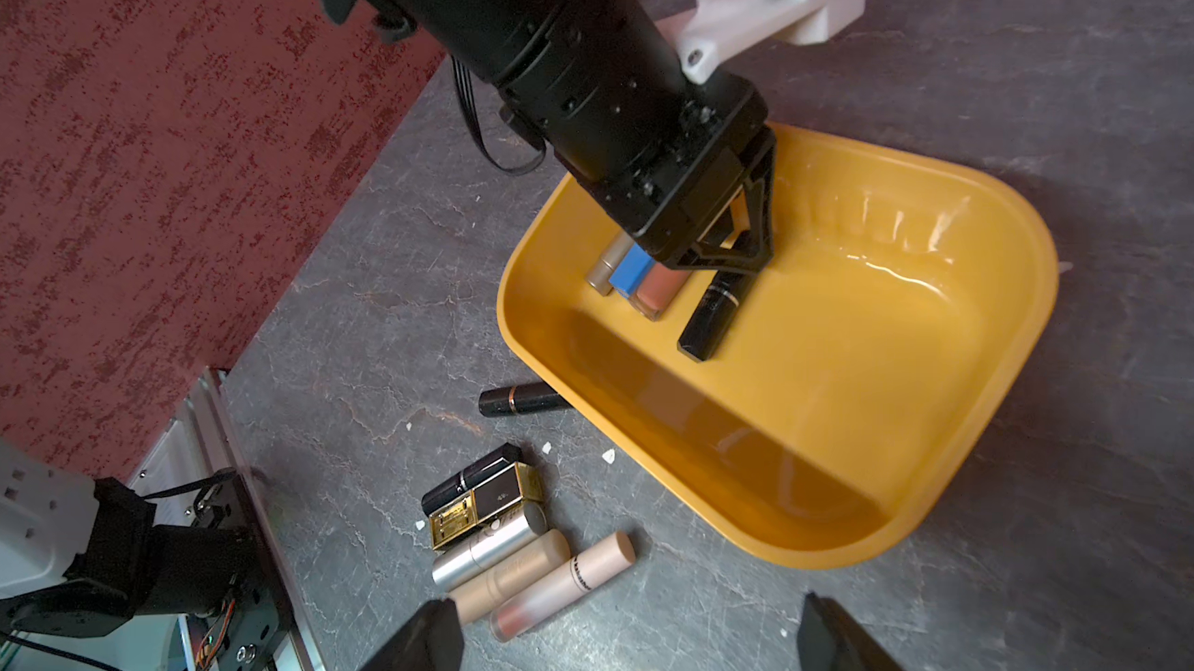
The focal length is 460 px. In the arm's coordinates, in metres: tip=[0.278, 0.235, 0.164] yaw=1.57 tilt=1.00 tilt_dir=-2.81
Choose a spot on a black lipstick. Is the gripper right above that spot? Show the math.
Black lipstick: pixel (710, 314)
Going straight down, the gripper lands at: (772, 618)
Gap right in the picture ≈ -0.009 m
Gap up in the picture ≈ 0.144 m
Picture right, in the arm's axes = (cos(yaw), sin(yaw)) = (cos(1.57), sin(1.57)) = (0.001, 1.000)
Picture up, in the arm's axes = (-sin(yaw), cos(yaw)) = (-1.000, 0.001)
Move = gap right * picture right + gap up * picture up = -0.009 * (0.001, 1.000) + 0.144 * (-1.000, 0.001) = (-0.144, -0.009) m
Goal = tip + move = (0.278, 0.235) + (-0.144, -0.009) = (0.134, 0.226) m
Length of the move = sqrt((-0.144)^2 + (-0.009)^2) = 0.144 m
Lined up (within 0.02 m)? 0.144 >= 0.02, so no
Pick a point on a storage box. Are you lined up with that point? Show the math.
Storage box: pixel (898, 391)
Going straight down, the gripper lands at: (772, 618)
Gap right in the picture ≈ 0.073 m
Gap up in the picture ≈ 0.092 m
Picture right, in the arm's axes = (cos(yaw), sin(yaw)) = (cos(1.57), sin(1.57)) = (0.001, 1.000)
Picture up, in the arm's axes = (-sin(yaw), cos(yaw)) = (-1.000, 0.001)
Move = gap right * picture right + gap up * picture up = 0.073 * (0.001, 1.000) + 0.092 * (-1.000, 0.001) = (-0.092, 0.073) m
Goal = tip + move = (0.278, 0.235) + (-0.092, 0.073) = (0.186, 0.308) m
Length of the move = sqrt((-0.092)^2 + 0.073^2) = 0.117 m
Lined up (within 0.02 m)? 0.117 >= 0.02, so no
